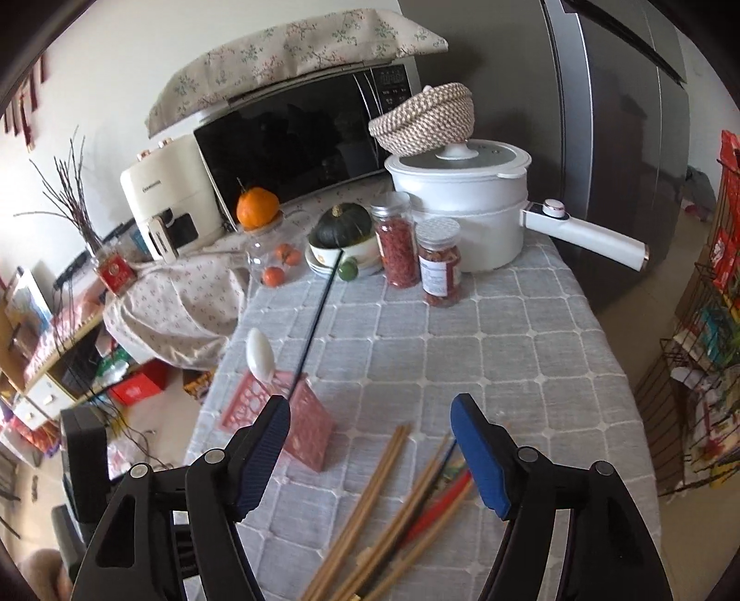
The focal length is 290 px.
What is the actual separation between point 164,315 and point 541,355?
78.8cm

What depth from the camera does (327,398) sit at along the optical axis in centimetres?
34.4

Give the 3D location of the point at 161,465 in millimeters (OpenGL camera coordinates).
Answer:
(-666, -443, -634)

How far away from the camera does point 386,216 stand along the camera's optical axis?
0.366 meters

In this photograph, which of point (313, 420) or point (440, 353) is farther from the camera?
point (440, 353)

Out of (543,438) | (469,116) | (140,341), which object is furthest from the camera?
(140,341)

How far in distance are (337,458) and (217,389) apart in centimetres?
23.6

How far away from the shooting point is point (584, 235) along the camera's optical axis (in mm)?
302

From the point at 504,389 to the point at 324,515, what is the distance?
0.240 m

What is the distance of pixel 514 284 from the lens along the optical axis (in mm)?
401

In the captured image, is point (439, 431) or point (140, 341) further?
point (140, 341)

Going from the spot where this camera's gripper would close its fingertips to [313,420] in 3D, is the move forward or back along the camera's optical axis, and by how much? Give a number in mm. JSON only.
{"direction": "forward", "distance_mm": 143}

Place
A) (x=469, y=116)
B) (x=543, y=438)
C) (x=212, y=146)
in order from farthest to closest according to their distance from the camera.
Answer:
(x=212, y=146)
(x=469, y=116)
(x=543, y=438)

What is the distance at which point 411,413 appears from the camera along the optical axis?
306 millimetres

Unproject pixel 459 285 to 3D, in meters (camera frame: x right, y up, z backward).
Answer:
(0.126, 0.058, -0.393)

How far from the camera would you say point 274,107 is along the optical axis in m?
0.397

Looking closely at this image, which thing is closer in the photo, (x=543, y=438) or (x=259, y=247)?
(x=543, y=438)

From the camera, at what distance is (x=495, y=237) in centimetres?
37.5

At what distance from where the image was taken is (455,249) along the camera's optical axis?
352mm

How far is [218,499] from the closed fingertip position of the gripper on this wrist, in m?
0.085

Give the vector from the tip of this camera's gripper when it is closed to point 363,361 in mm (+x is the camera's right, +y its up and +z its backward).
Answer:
(-13, -11, -243)

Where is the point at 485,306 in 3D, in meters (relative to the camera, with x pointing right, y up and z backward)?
(0.163, 0.027, -0.386)

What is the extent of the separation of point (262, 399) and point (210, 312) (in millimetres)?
463

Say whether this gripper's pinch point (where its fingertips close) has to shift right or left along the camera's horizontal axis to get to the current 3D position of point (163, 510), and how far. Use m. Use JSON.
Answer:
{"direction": "left", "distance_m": 0.060}

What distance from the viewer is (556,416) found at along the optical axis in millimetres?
253

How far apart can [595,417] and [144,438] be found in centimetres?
120.9

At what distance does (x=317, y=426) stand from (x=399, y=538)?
0.466 feet
